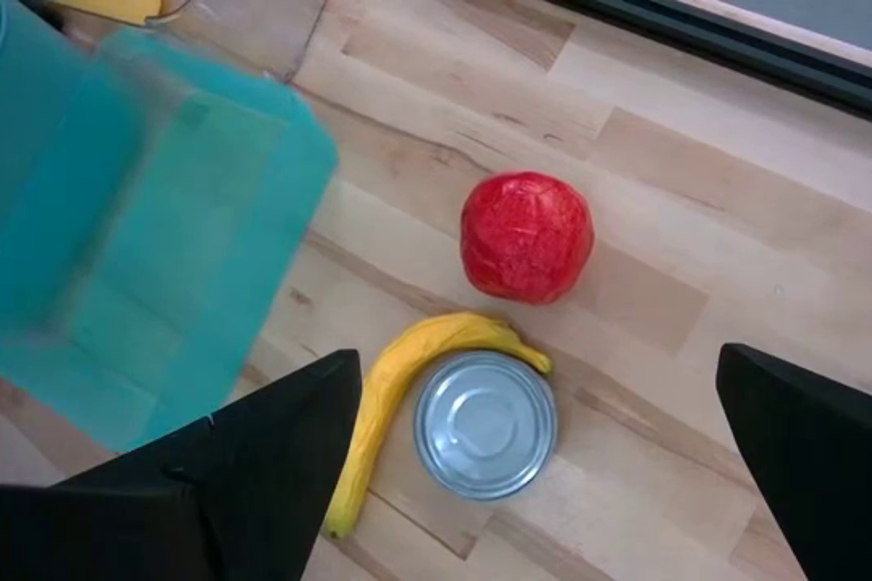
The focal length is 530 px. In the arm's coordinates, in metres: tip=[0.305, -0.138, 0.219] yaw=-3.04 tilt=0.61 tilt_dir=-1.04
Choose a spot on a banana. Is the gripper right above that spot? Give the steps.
Banana: pixel (452, 331)
Where the gripper would land: (621, 389)
Gap right in the picture ≈ -0.097 m
Gap up in the picture ≈ 0.034 m
Picture right, in the arm's axes = (cos(yaw), sin(yaw)) = (cos(-3.04), sin(-3.04)) = (-0.995, -0.101)
Picture up, in the arm's axes = (-sin(yaw), cos(yaw)) = (0.101, -0.995)
Move = gap right × picture right + gap up × picture up = -0.097 × (-0.995, -0.101) + 0.034 × (0.101, -0.995) = (0.100, -0.024) m
New position = tip + move = (0.305, -0.138) + (0.100, -0.024) = (0.405, -0.162) m
Length of the move = √(0.100² + (-0.024)²) = 0.103 m
Lined up (within 0.02 m)? 0.103 ≥ 0.02, so no
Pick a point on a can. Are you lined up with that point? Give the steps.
Can: pixel (485, 409)
Where the gripper would land: (621, 389)
Gap right in the picture ≈ -0.077 m
Gap up in the picture ≈ -0.012 m
Picture right, in the arm's axes = (cos(yaw), sin(yaw)) = (cos(-3.04), sin(-3.04)) = (-0.995, -0.101)
Picture up, in the arm's axes = (-sin(yaw), cos(yaw)) = (0.101, -0.995)
Move = gap right × picture right + gap up × picture up = -0.077 × (-0.995, -0.101) + (-0.012) × (0.101, -0.995) = (0.075, 0.020) m
New position = tip + move = (0.305, -0.138) + (0.075, 0.020) = (0.380, -0.118) m
Length of the move = √(0.075² + 0.020²) = 0.078 m
Lined up (within 0.02 m)? 0.078 ≥ 0.02, so no
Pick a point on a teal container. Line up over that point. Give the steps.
Teal container: pixel (129, 363)
Where the gripper would land: (621, 389)
Gap right in the picture ≈ -0.375 m
Gap up in the picture ≈ 0.016 m
Picture right, in the arm's axes = (cos(yaw), sin(yaw)) = (cos(-3.04), sin(-3.04)) = (-0.995, -0.101)
Picture up, in the arm's axes = (-sin(yaw), cos(yaw)) = (0.101, -0.995)
Move = gap right × picture right + gap up × picture up = -0.375 × (-0.995, -0.101) + 0.016 × (0.101, -0.995) = (0.375, 0.022) m
New position = tip + move = (0.305, -0.138) + (0.375, 0.022) = (0.680, -0.116) m
Length of the move = √(0.375² + 0.022²) = 0.376 m
Lined up before the move (within 0.02 m)? 0.376 ≥ 0.02, so no
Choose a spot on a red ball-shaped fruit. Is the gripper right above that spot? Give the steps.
Red ball-shaped fruit: pixel (528, 234)
Where the gripper would land: (621, 389)
Gap right in the picture ≈ -0.039 m
Gap up in the picture ≈ 0.078 m
Picture right, in the arm's axes = (cos(yaw), sin(yaw)) = (cos(-3.04), sin(-3.04)) = (-0.995, -0.101)
Picture up, in the arm's axes = (-sin(yaw), cos(yaw)) = (0.101, -0.995)
Move = gap right × picture right + gap up × picture up = -0.039 × (-0.995, -0.101) + 0.078 × (0.101, -0.995) = (0.047, -0.074) m
New position = tip + move = (0.305, -0.138) + (0.047, -0.074) = (0.352, -0.212) m
Length of the move = √(0.047² + (-0.074)²) = 0.088 m
Lined up (within 0.02 m)? 0.088 ≥ 0.02, so no
